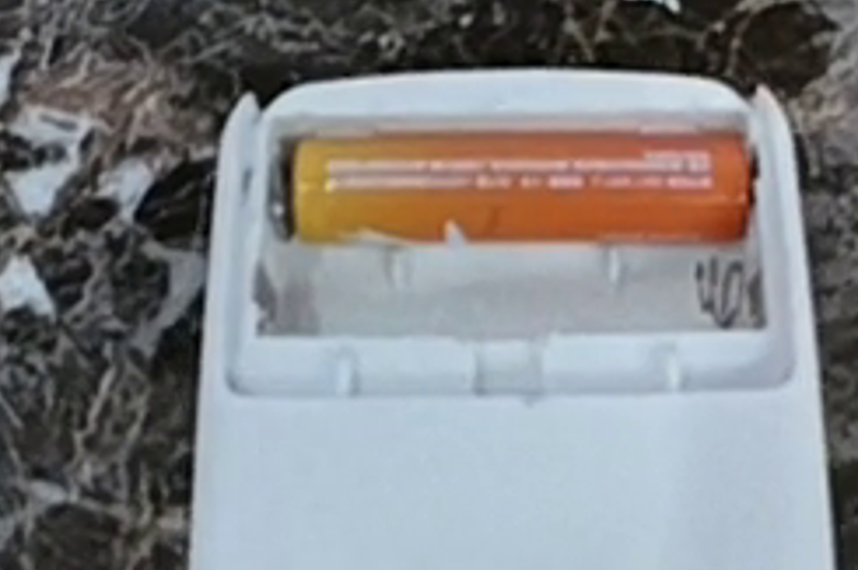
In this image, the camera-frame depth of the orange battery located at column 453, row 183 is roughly 11.2 centimeters.
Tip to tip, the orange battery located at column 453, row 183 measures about 4.3 centimeters.
